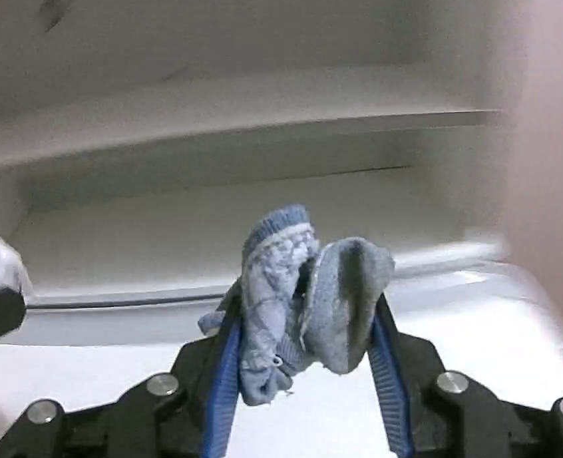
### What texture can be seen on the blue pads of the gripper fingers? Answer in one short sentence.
The blue pads have fine ridges across them.

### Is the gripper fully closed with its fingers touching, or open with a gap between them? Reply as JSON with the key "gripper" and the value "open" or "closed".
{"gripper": "open"}

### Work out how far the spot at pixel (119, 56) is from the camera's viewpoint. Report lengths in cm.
37.0 centimetres.

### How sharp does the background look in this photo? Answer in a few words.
Soft and somewhat blurry.

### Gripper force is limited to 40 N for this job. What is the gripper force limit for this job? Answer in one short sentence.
The gripper force limit is 40 N.

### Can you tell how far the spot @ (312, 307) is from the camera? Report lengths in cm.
10.9 centimetres.

